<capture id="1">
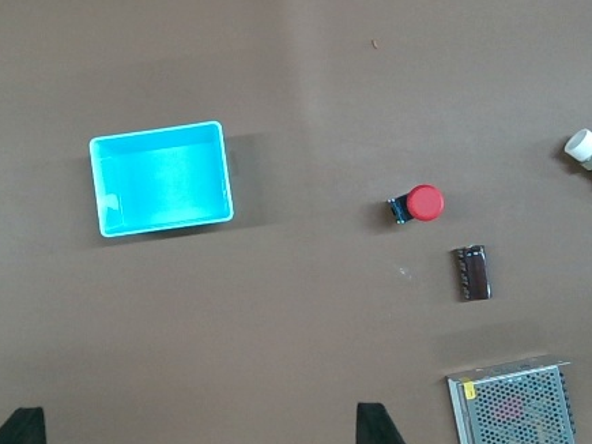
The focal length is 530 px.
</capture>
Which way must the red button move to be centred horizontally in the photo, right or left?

Left

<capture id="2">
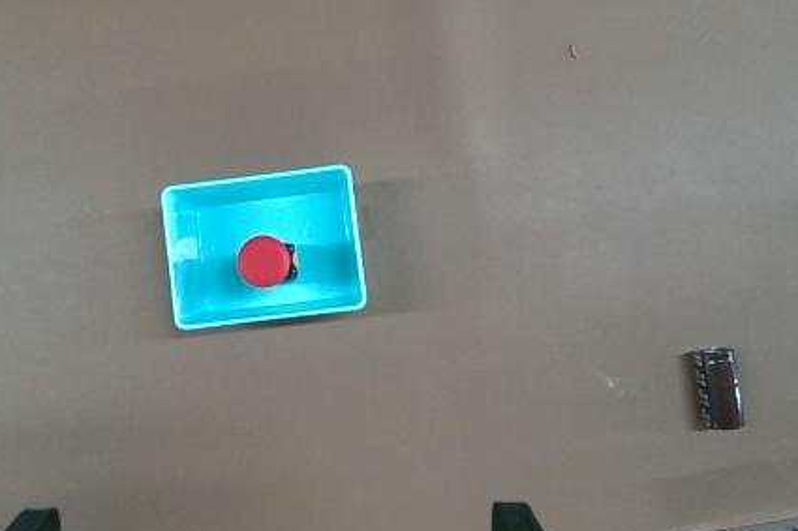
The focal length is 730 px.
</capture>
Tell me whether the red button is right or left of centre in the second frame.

Left

